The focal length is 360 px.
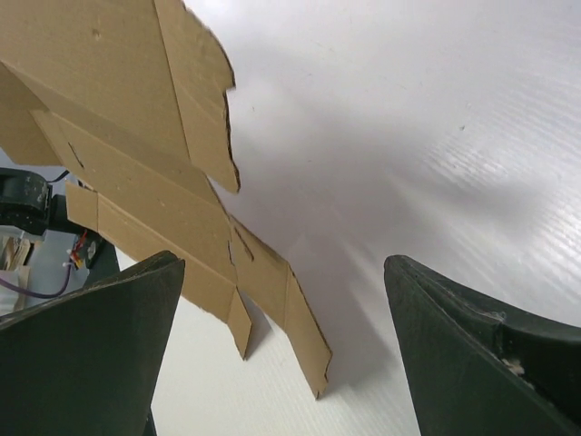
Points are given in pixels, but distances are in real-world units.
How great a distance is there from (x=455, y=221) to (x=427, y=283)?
0.101 m

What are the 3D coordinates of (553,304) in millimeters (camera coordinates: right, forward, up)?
(116, 155, -39)

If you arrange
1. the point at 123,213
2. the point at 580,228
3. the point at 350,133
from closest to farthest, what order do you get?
the point at 580,228 < the point at 350,133 < the point at 123,213

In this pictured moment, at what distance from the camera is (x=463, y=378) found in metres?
0.084

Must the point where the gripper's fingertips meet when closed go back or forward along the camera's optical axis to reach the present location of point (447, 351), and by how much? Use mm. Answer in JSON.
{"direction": "back", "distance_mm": 57}

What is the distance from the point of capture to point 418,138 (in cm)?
21.9

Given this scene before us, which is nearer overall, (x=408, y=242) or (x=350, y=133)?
(x=408, y=242)

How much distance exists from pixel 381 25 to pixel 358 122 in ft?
0.245

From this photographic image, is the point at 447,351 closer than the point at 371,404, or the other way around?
the point at 447,351

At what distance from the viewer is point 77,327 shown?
0.249 ft

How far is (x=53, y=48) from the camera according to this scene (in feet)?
0.608

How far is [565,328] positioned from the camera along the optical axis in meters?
0.071

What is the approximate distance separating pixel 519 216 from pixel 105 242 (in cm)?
55.9

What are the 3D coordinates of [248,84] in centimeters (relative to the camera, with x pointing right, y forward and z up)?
(-4.2, 37.0, 13.6)

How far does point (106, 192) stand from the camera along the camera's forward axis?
0.321m

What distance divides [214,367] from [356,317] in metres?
0.154

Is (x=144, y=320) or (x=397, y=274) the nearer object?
(x=144, y=320)

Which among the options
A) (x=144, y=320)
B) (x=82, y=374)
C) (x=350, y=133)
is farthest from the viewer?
(x=350, y=133)

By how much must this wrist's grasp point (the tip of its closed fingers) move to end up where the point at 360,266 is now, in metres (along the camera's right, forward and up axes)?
(0.049, 0.078, -0.014)

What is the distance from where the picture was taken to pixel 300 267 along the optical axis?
10.35 inches

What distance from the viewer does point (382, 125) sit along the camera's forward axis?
0.240 m

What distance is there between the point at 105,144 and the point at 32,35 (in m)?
0.079

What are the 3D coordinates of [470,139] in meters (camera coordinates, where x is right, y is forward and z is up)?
(0.101, 0.196, 0.042)

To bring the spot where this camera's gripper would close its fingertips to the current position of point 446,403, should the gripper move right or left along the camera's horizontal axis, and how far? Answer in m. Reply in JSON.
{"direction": "right", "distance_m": 0.044}

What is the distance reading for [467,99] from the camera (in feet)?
0.664

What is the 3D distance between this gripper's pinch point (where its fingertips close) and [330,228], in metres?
0.108

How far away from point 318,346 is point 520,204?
0.460 feet
